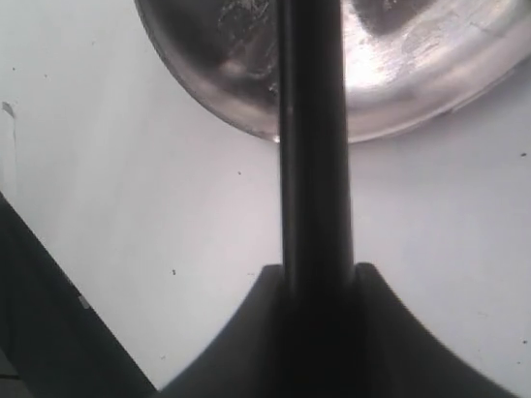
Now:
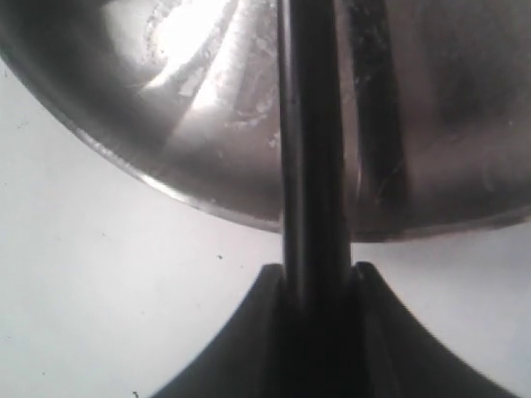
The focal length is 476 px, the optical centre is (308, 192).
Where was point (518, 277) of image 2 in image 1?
[411, 197]
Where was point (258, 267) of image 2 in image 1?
[260, 182]
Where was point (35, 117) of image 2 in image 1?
[156, 77]
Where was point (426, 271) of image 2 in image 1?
[358, 190]
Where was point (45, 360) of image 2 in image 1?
[125, 241]
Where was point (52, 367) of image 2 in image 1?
[128, 247]
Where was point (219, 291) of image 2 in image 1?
[235, 198]
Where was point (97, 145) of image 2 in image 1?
[181, 87]
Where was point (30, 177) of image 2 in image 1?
[145, 115]
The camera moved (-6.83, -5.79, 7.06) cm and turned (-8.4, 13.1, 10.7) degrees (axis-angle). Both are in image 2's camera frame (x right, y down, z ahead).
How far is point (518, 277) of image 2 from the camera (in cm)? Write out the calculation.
In image 1: (411, 197)
Lens distortion: small
With the camera's turn undone = (411, 197) rotated by (8.4, -13.1, -10.7) degrees = (294, 119)
Parallax in x = 294 − 518 = -224 px
Pixels from centre = 294 − 308 = -14 px
Depth = (focal length × move right − pixels from centre × move ahead) / parallax = (476 × (-6.83) − (-14) × 7.06) / (-224) = (-3251.08 − (-98.84)) / (-224) = -3152.24 / (-224) = 14.1 cm
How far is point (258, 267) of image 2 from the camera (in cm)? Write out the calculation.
In image 1: (260, 182)
Lens distortion: small
With the camera's turn undone = (260, 182) rotated by (8.4, -13.1, -10.7) degrees = (137, 130)
Parallax in y = 130 − 267 = -137 px
Pixels from centre = 130 − 192 = -62 px
Depth = (focal length × move down − pixels from centre × move ahead) / parallax = (476 × (-5.79) − (-62) × 7.06) / (-137) = (-2756.04 − (-437.72)) / (-137) = -2318.32 / (-137) = 16.9 cm
